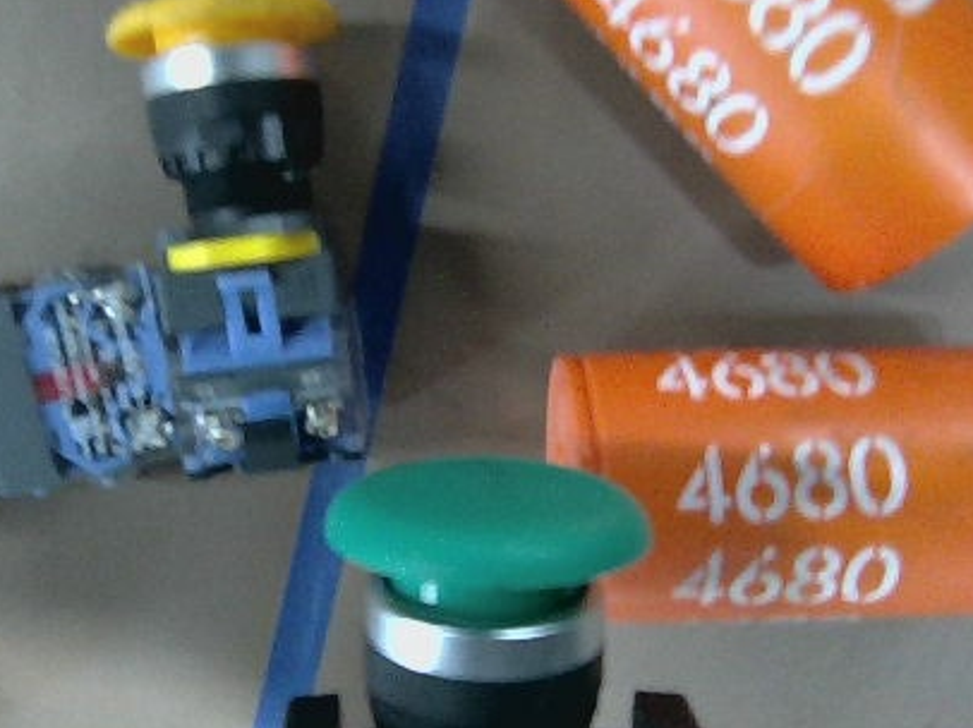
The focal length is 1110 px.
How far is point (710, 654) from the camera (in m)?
0.217
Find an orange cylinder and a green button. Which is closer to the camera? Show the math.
Orange cylinder: at (813, 482), depth: about 16.8 cm
Green button: at (482, 540), depth: about 12.4 cm
Compare the depths: 12.4 < 16.8
Answer: green button
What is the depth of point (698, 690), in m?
0.218
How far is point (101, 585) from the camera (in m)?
0.215
